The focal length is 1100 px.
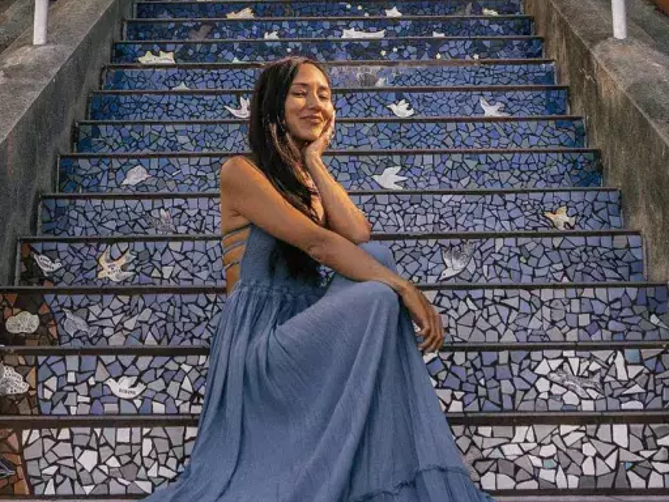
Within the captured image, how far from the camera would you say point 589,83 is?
4233 mm

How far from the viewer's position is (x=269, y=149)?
287 cm

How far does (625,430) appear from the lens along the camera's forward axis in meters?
2.78

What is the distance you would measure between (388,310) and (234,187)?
0.60 m

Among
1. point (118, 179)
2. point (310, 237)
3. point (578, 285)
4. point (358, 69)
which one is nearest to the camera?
point (310, 237)

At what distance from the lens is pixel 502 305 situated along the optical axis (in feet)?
10.8

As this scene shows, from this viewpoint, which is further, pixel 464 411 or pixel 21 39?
pixel 21 39

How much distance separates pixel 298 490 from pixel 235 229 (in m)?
0.77

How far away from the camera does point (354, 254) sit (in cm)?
261

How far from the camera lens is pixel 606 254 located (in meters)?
3.53

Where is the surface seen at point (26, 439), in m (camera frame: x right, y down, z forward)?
(-0.78, 0.48, 2.81)

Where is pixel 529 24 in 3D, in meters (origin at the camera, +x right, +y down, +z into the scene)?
(0.95, -1.10, 5.34)

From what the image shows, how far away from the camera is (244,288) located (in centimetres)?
271

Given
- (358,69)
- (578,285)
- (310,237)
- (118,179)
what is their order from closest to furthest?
(310,237)
(578,285)
(118,179)
(358,69)

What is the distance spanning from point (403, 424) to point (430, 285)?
37.9 inches

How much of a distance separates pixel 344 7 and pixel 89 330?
116 inches

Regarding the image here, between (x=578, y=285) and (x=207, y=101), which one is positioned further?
(x=207, y=101)

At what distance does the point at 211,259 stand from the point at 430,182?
95 cm

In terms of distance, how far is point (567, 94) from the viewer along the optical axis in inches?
180

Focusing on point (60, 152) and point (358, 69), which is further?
point (358, 69)

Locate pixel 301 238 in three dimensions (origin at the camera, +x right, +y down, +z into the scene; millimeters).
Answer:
(-80, -30, 2652)

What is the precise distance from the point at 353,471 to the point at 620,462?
79 centimetres

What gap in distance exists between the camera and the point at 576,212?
3.79 metres
